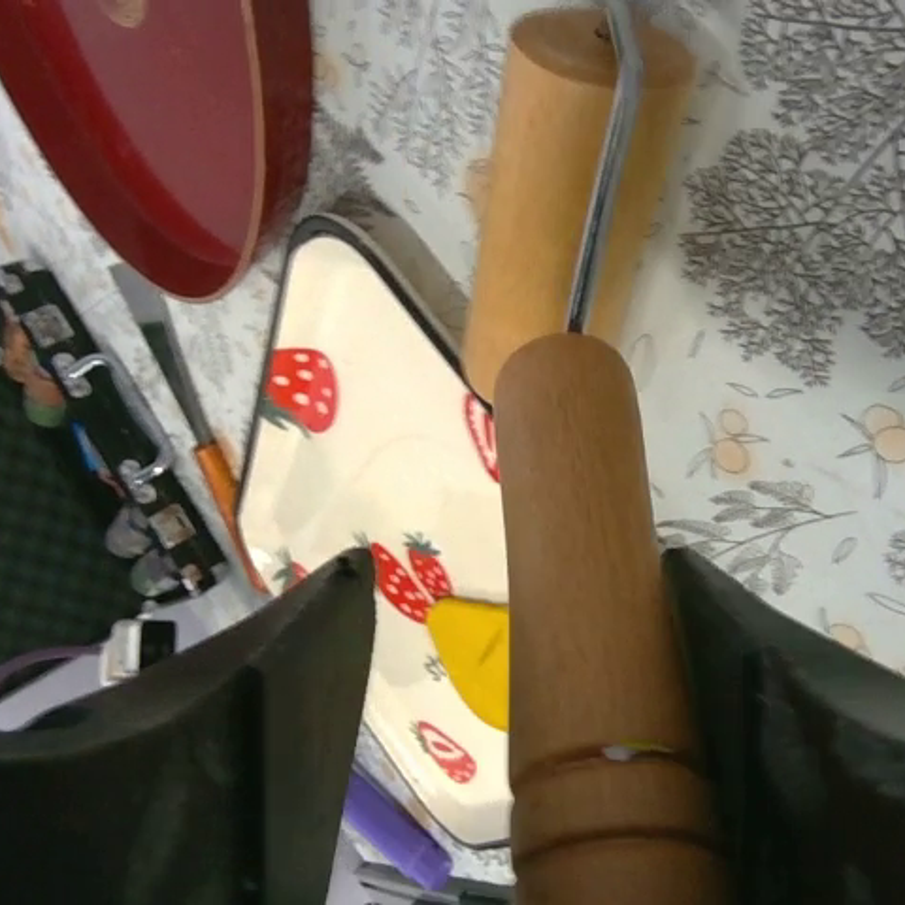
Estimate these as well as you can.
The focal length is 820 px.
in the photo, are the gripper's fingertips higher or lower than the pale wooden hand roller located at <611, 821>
higher
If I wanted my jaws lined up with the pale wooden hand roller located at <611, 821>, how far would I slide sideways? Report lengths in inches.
right 0.5 in
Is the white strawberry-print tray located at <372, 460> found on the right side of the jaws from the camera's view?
no
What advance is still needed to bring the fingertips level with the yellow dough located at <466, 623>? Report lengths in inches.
about 4.1 in
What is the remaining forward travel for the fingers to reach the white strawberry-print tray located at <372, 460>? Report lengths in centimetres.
about 16.3 cm
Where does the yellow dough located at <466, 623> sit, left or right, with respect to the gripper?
left
